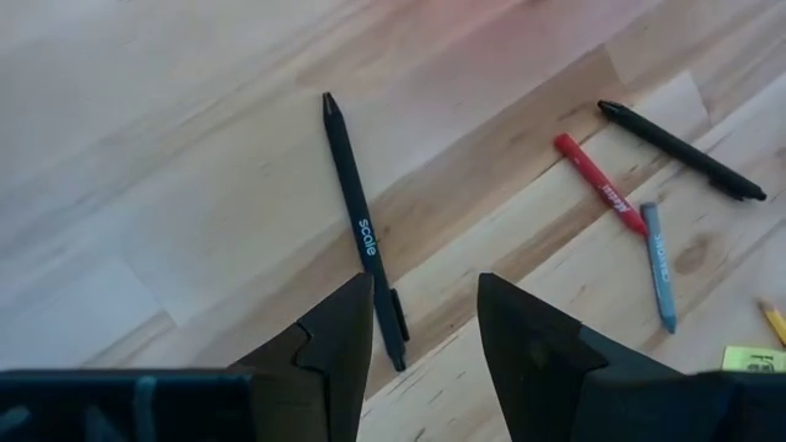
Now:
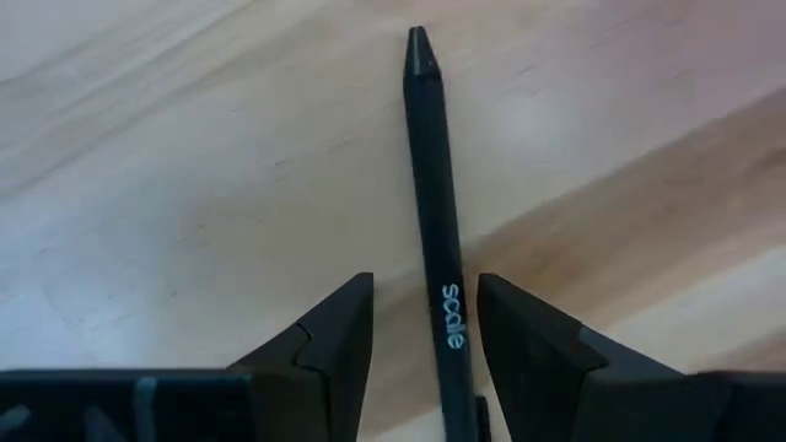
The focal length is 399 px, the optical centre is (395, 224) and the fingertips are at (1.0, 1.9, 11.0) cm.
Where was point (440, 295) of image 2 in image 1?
[358, 226]
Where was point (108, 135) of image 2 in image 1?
[162, 163]
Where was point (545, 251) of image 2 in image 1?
[412, 199]
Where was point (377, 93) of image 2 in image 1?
[307, 125]
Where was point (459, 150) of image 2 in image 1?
[359, 145]
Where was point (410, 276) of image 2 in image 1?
[341, 222]
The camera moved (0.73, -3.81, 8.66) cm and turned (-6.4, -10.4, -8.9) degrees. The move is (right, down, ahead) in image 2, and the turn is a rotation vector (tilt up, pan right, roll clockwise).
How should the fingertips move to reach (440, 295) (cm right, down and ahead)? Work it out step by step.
In image 1: (358, 226)
Lens distortion: small
Without the rotation = (358, 226) rotated by (6.4, 10.4, 8.9) degrees = (434, 181)
Shift in y = 181 − 295 = -114 px
Pixels from centre = 181 − 224 = -43 px
Depth = (focal length × move down − pixels from centre × move ahead) / shift = (399 × (-3.81) − (-43) × 8.66) / (-114) = (-1520.19 − (-372.38)) / (-114) = -1147.81 / (-114) = 10.1 cm
Right of the camera = (x − centre x) × depth / focal length = (440 − 395) × 10.1 / 399 = 1.1 cm
Down from the camera = (y − centre y) × depth / focal length = (295 − 224) × 10.1 / 399 = 1.8 cm
From the fingertips = (right, down, depth) − fingertips = (1.1, 1.8, 10.1) − (1.0, 1.9, 11.0) = (0.1, -0.1, -0.9) cm
If I closed now, would that point be between the fingertips? yes
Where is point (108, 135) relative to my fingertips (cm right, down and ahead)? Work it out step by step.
In image 1: (162, 163)
Lens distortion: small
Without the rotation = (162, 163) rotated by (6.4, 10.4, 8.9) degrees = (260, 95)
Shift in x = 260 − 108 = 152 px
Pixels from centre = 260 − 395 = -135 px
Depth = (focal length × move right − pixels from centre × move ahead) / shift = (399 × 0.73 − (-135) × 8.66) / 152 = (291.27 − (-1169.1)) / 152 = 1460.37 / 152 = 9.6 cm
Right of the camera = (x − centre x) × depth / focal length = (108 − 395) × 9.6 / 399 = -6.9 cm
Down from the camera = (y − centre y) × depth / focal length = (135 − 224) × 9.6 / 399 = -2.1 cm
From the fingertips = (right, down, depth) − fingertips = (-6.9, -2.1, 9.6) − (1.0, 1.9, 11.0) = (-7.9, -4.0, -1.4) cm
If I closed now, would that point be between the fingertips? no
